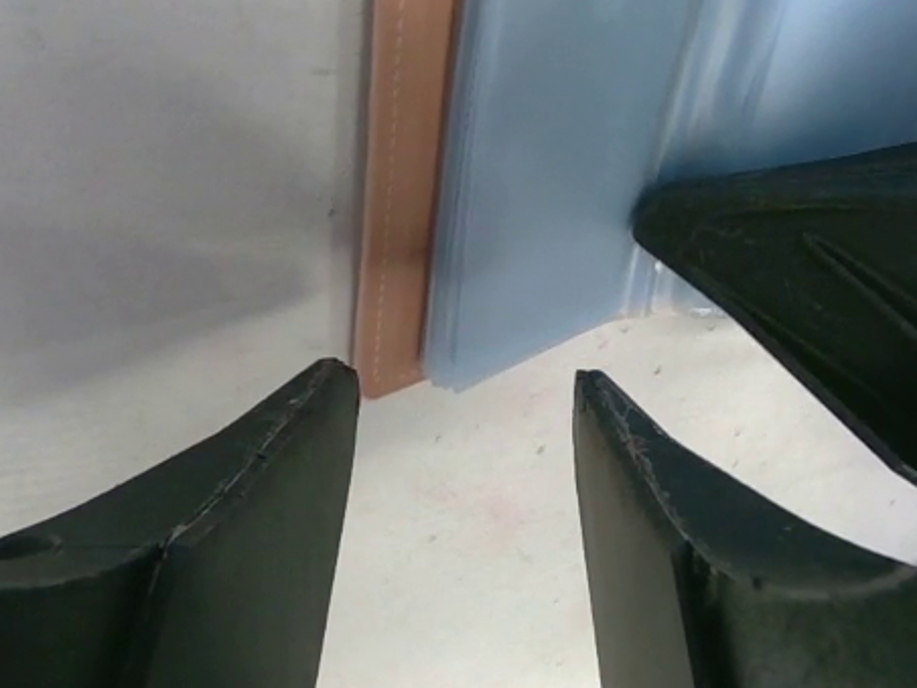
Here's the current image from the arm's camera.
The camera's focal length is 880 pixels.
1. To center the gripper on the card holder at pixel 707,35, go left or right?
Right.
2. How far does the TCP still need to travel forward to reach the level of the card holder at pixel 707,35 (inches)? Round it.
About 3 inches.
